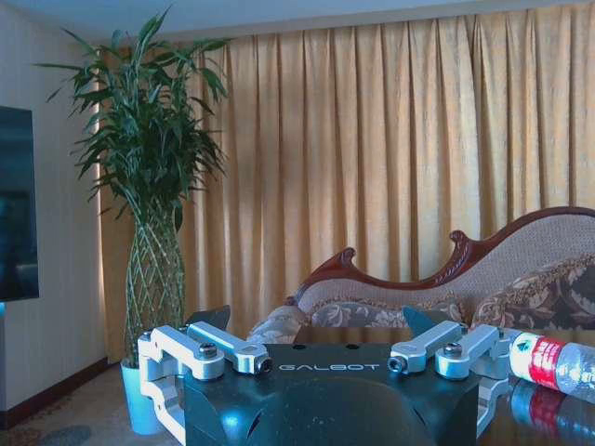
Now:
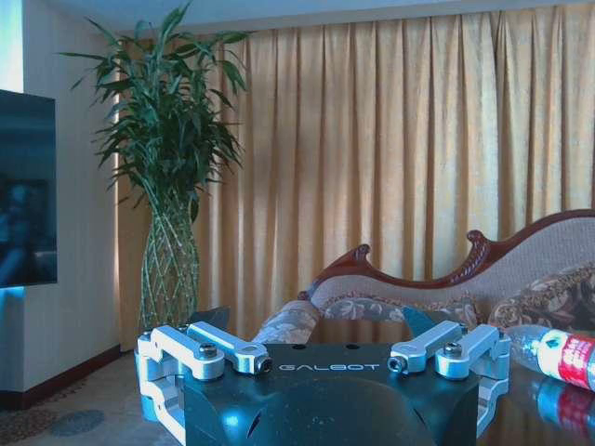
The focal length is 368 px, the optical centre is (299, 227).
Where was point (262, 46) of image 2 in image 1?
[242, 53]
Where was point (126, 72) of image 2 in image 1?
[105, 82]
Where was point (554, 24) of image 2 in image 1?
[527, 26]
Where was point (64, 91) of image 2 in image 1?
[41, 102]
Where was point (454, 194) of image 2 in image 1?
[436, 195]
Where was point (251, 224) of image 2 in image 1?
[237, 230]
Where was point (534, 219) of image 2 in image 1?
[514, 218]
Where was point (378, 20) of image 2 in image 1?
[357, 25]
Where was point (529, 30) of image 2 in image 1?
[503, 32]
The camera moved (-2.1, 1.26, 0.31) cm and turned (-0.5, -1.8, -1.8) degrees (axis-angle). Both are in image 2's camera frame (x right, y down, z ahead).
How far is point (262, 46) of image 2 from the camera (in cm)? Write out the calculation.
Match in image 1: (242, 53)
Lens distortion: small
With the camera's turn undone = (242, 53) rotated by (0.5, 1.8, 1.8) degrees = (259, 48)
Disparity in x = 259 - 262 = -3 px, too small to triangulate
Depth ≈ 255.1 cm
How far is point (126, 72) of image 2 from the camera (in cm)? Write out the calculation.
Match in image 1: (105, 82)
Lens distortion: small
With the camera's turn undone = (105, 82) rotated by (0.5, 1.8, 1.8) degrees = (123, 75)
Disparity in x = 123 - 126 = -3 px, too small to triangulate
Depth ≈ 189.0 cm
